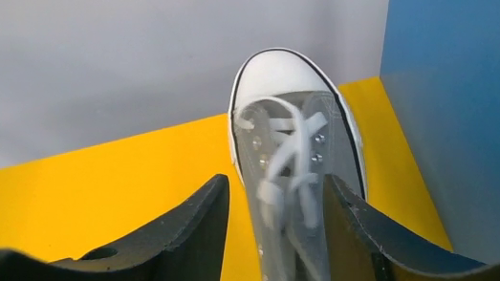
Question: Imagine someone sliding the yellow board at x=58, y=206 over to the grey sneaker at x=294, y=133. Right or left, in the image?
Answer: right

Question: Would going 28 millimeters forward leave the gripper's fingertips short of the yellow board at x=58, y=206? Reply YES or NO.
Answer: YES

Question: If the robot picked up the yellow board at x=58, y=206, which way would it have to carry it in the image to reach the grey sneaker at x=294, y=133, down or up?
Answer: up

